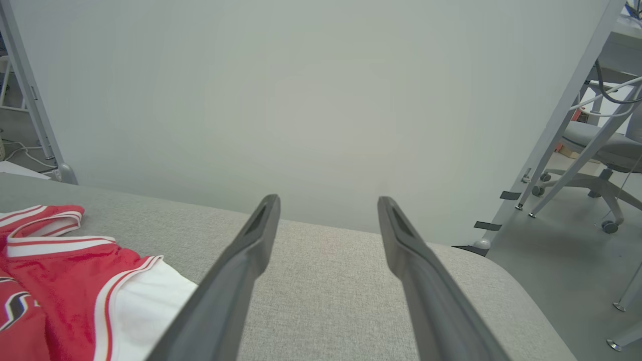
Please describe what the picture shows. A gripper faces a grey surface with a red and white piece of clothing at the left, in front of a pale partition with office furniture visible beyond it.
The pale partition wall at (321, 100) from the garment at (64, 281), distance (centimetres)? ~46 cm
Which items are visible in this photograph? Garment, table, partition, office chair, gripper fingers
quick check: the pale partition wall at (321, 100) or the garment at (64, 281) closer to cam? the garment
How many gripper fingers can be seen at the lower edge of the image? Two gripper fingers
